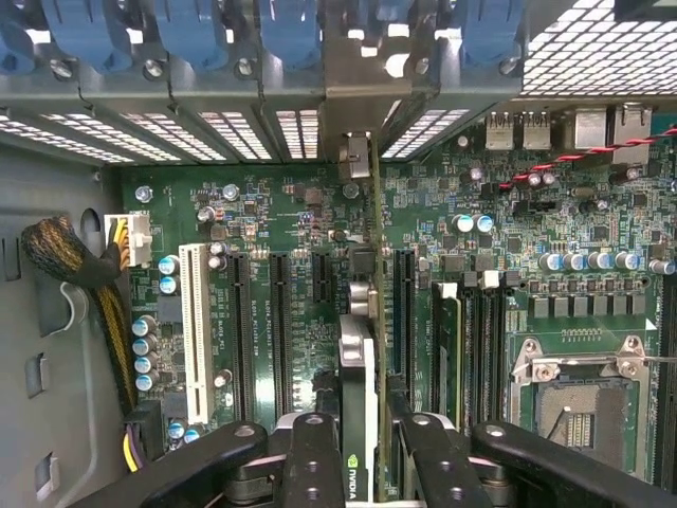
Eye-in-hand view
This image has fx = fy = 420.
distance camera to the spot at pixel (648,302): 22 centimetres
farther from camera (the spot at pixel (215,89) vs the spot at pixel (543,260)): the spot at pixel (543,260)
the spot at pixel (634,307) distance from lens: 21 centimetres
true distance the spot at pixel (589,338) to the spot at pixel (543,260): 5 centimetres
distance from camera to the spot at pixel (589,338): 22 centimetres
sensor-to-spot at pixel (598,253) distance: 21 centimetres
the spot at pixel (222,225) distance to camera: 20 centimetres
